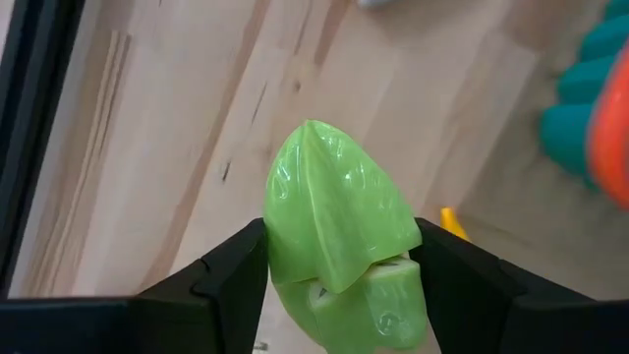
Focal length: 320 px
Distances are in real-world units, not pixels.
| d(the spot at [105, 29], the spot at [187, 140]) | 3 inches |
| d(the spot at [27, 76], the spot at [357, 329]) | 8 inches |
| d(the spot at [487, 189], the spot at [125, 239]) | 10 inches |
